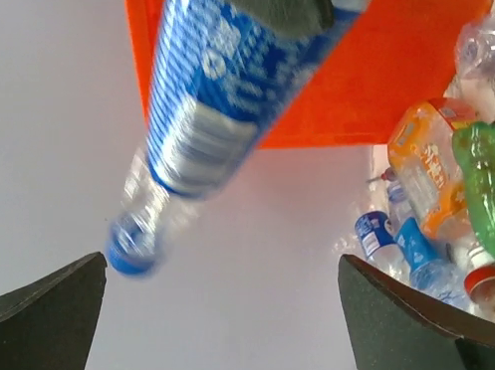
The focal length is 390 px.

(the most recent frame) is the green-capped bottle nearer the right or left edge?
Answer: Right.
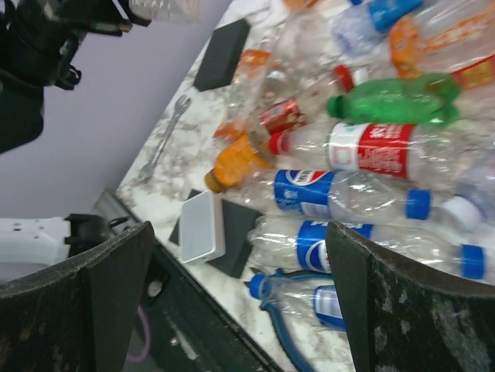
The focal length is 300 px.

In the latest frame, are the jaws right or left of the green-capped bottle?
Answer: Left.
